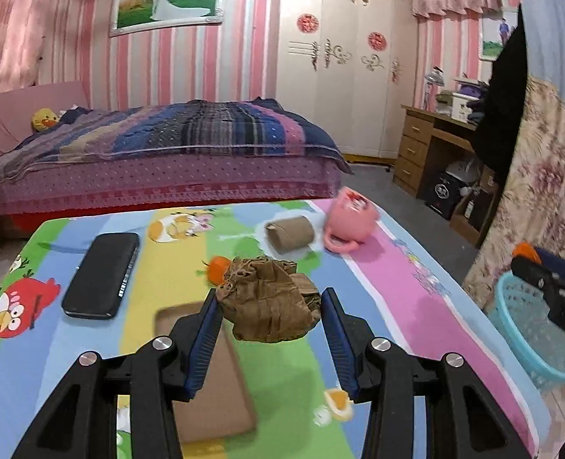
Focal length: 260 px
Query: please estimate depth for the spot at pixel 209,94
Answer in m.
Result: 2.55 m.
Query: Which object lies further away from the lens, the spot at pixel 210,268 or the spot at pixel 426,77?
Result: The spot at pixel 426,77.
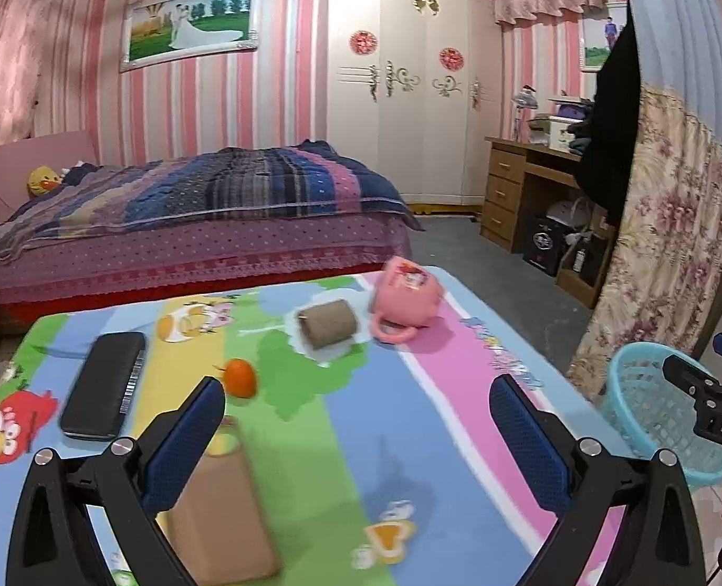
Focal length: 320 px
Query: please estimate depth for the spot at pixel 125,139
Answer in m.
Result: 2.16 m.
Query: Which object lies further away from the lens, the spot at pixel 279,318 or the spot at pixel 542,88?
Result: The spot at pixel 542,88.
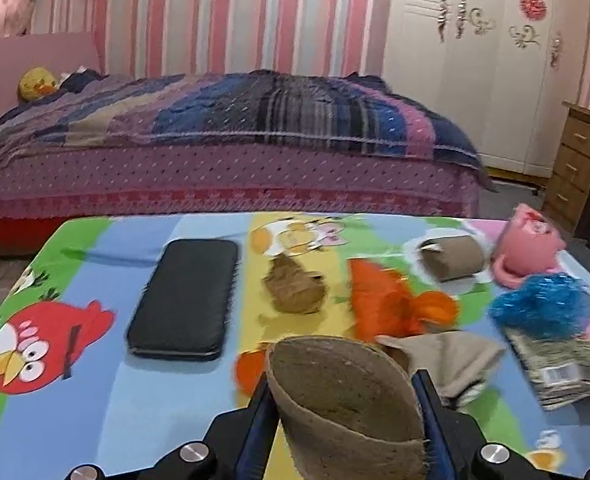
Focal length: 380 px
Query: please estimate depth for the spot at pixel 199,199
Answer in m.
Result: 1.13 m.
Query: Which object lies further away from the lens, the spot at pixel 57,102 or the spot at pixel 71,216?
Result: The spot at pixel 57,102.
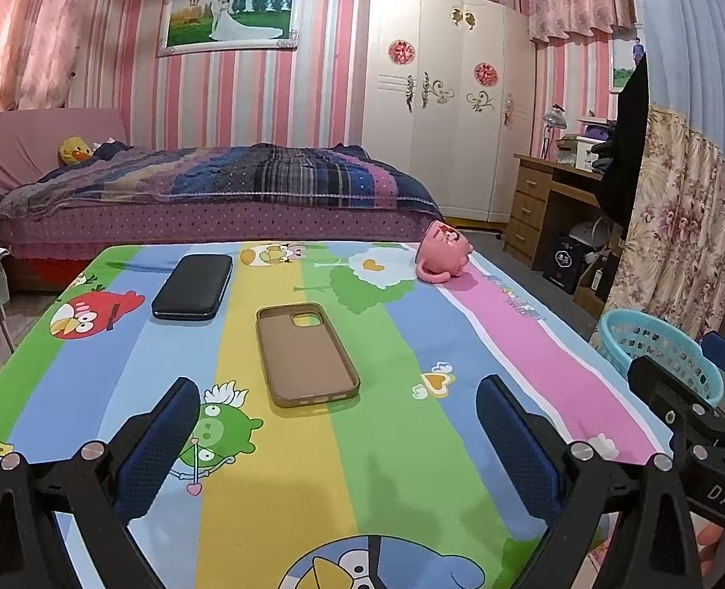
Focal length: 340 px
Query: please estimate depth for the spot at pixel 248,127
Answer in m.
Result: 2.69 m.
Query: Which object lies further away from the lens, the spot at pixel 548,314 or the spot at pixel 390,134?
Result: The spot at pixel 390,134.
